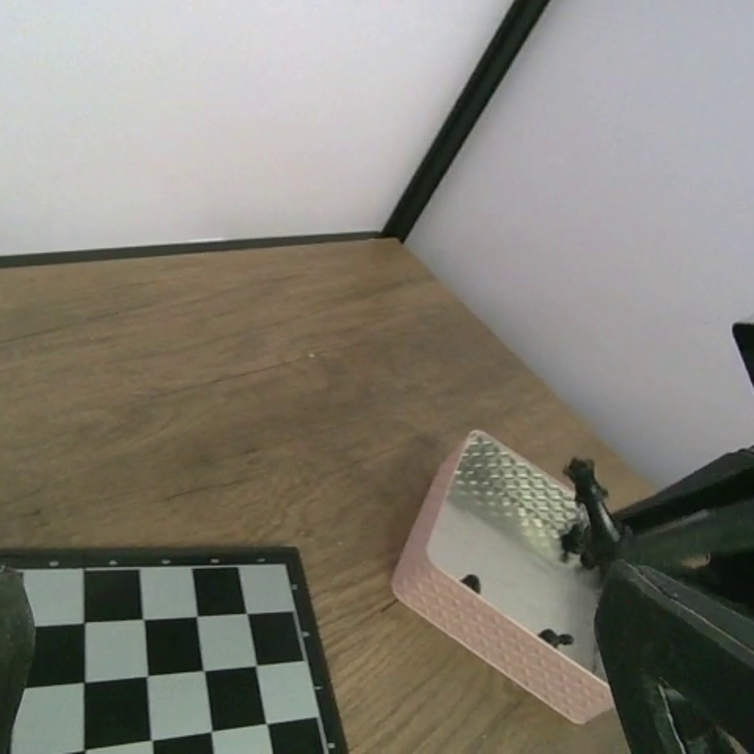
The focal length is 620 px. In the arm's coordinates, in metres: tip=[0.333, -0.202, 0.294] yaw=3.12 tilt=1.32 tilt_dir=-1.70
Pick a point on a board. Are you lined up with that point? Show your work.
Board: pixel (173, 652)
Spot straight below the gripper: below the picture
Offset right in the picture ~ 0.025 m
Offset up in the picture ~ 0.113 m
Picture right, in the arm's axes = (cos(yaw), sin(yaw)) = (cos(3.12), sin(3.12)) = (-1.000, 0.022)
Picture up, in the arm's axes = (-sin(yaw), cos(yaw)) = (-0.022, -1.000)
Move = offset right * picture right + offset up * picture up = 0.025 * (-1.000, 0.022) + 0.113 * (-0.022, -1.000) = (-0.027, -0.112) m
Goal = tip + move = (0.333, -0.202) + (-0.027, -0.112) = (0.306, -0.314) m
Distance to move = sqrt((-0.027)**2 + (-0.112)**2) = 0.115 m
Lined up (within 0.02 m)? 0.115 >= 0.02, so no
